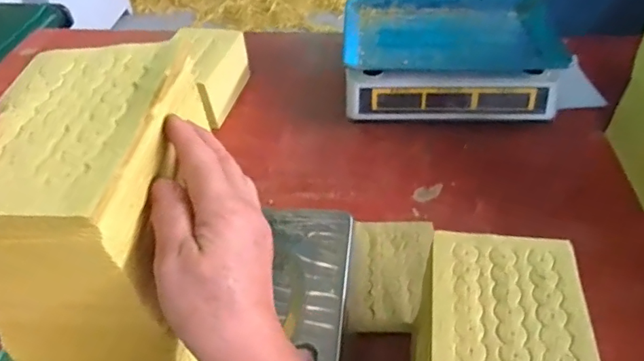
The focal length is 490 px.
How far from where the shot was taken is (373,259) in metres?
0.59

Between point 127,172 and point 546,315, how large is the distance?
31.7cm

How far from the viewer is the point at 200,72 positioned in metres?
0.75

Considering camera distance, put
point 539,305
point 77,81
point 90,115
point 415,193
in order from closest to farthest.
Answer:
point 90,115 → point 77,81 → point 539,305 → point 415,193

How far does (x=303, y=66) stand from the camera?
921 mm

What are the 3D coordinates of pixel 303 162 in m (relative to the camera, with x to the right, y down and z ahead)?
(-0.027, -0.027, 0.730)

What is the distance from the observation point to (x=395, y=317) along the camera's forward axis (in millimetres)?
529

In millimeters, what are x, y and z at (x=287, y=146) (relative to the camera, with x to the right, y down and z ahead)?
(-54, -54, 763)

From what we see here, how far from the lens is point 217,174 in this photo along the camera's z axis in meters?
0.28

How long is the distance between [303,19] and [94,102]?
265.5 centimetres

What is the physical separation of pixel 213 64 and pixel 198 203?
53.9 centimetres

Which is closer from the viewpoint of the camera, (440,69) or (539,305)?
(539,305)

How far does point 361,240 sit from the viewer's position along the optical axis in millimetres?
607

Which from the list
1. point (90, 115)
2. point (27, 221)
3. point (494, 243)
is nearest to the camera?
point (27, 221)

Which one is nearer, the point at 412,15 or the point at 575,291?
the point at 575,291

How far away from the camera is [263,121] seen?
810 mm

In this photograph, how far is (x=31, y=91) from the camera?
0.32 meters

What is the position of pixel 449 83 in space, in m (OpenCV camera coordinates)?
(0.188, -0.143, 0.711)

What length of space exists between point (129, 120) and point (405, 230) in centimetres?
40.9

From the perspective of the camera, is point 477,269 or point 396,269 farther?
point 396,269

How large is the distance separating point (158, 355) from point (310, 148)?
0.47 meters

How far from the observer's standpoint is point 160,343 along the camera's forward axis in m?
0.32

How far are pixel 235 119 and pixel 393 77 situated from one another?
0.27 metres
